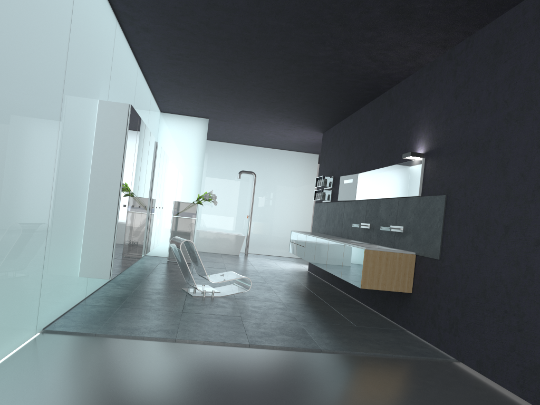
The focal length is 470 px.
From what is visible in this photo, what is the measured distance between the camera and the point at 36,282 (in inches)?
170

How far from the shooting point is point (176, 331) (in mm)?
5083

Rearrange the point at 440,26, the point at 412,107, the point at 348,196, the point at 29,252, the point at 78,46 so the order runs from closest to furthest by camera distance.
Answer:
the point at 29,252, the point at 78,46, the point at 440,26, the point at 412,107, the point at 348,196

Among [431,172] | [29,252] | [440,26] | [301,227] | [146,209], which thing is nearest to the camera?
[29,252]

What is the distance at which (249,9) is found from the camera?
5568mm

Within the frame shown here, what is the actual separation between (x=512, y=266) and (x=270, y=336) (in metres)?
2.62

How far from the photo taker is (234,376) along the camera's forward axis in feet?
13.0

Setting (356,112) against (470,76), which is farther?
(356,112)

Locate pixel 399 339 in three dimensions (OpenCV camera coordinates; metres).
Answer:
(1.62, 1.60, 5.87)

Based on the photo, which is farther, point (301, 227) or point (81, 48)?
point (301, 227)

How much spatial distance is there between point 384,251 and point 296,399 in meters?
3.21

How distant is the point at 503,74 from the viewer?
192 inches

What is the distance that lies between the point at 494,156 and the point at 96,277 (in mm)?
4814

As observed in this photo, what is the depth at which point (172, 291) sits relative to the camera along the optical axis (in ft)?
24.6

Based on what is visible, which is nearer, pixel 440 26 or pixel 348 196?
pixel 440 26

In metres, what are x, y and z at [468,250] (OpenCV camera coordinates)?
(2.20, 0.42, 5.19)

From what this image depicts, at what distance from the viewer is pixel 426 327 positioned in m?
5.91

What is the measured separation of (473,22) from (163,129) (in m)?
8.63

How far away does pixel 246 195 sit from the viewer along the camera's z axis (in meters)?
16.4

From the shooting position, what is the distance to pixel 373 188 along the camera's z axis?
8306 mm

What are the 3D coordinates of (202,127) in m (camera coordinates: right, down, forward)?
(-1.80, -2.26, 12.39)

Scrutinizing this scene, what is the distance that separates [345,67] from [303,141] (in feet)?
23.6

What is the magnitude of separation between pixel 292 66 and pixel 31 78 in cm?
457
